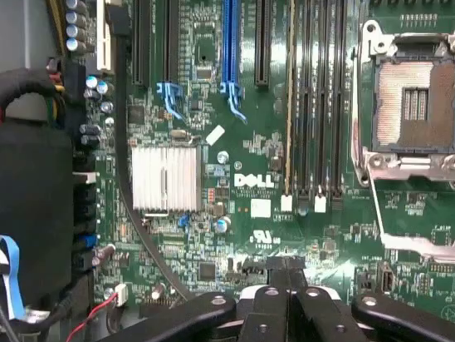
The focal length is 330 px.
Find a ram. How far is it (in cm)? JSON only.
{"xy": [292, 83], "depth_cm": 20.8}
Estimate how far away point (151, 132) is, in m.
0.223
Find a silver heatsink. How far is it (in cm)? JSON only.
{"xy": [166, 179], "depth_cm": 21.5}
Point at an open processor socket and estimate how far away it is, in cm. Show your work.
Pixel: (414, 105)
Endpoints: (414, 152), (419, 60)
Apparent span = √((419 − 414)² + (152 − 60)²) = 92 px
Real span ≈ 5.7 cm
Distance from the camera = focal length × real span ÷ apparent span = 330 × 5.7 ÷ 92 = 20.4 cm
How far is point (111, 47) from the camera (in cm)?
20.7
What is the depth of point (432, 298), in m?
0.209
